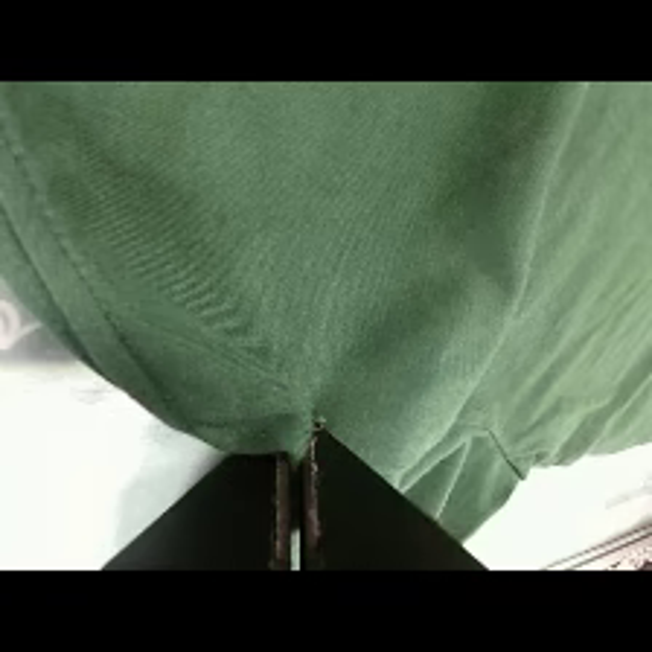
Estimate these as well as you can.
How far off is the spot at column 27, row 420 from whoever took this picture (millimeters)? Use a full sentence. The estimated depth of the spot at column 27, row 420 from the camera is 152 millimetres.
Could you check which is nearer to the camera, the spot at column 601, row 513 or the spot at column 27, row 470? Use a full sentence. Between the spot at column 601, row 513 and the spot at column 27, row 470, the one closer to the camera is the spot at column 27, row 470.
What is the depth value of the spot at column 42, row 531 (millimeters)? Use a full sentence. The camera depth at the spot at column 42, row 531 is 176 millimetres.
